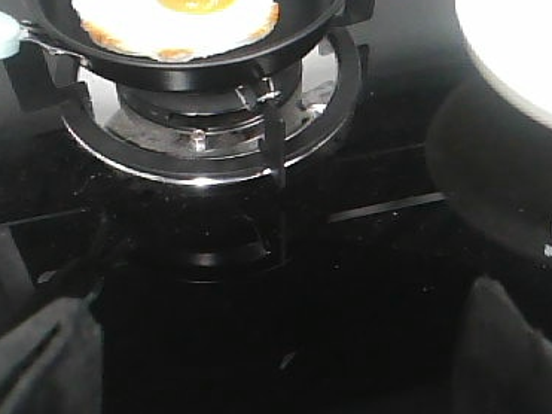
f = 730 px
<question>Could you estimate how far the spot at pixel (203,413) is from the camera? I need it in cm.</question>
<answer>About 30.3 centimetres.</answer>
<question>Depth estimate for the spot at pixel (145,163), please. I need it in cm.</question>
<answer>About 38.2 centimetres.</answer>
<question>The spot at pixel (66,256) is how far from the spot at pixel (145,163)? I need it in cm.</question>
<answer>About 6.3 centimetres.</answer>
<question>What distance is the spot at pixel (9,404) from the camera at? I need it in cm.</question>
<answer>About 8.3 centimetres.</answer>
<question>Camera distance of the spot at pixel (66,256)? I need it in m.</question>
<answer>About 0.356 metres.</answer>
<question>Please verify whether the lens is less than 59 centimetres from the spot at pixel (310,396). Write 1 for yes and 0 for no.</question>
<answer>1</answer>
